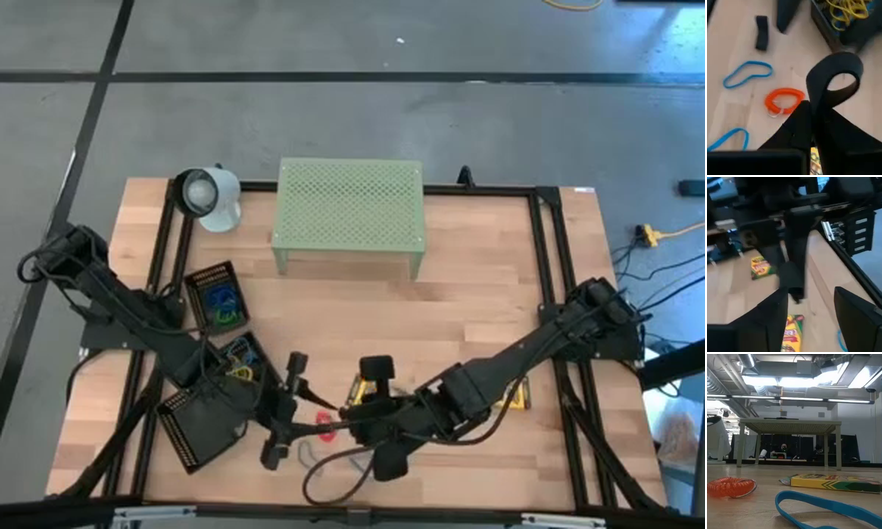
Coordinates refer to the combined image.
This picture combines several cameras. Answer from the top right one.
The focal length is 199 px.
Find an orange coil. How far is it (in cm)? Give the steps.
Location: (784, 100)
Edge pixels: (784, 88), (784, 113)
Size in the image = 113 - 88 = 25 px
Physical size ≈ 3.8 cm
Depth = focal length × physical size / size in the image = 199 × 3.8 / 25 = 30.2 cm
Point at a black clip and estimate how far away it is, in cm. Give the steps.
Location: (761, 30)
Edge pixels: (762, 16), (762, 50)
Size in the image = 50 - 16 = 34 px
Physical size ≈ 5.5 cm
Depth = focal length × physical size / size in the image = 199 × 5.5 / 34 = 32.2 cm
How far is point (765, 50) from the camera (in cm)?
31.5
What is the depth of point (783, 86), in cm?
30.5
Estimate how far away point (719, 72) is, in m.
0.30
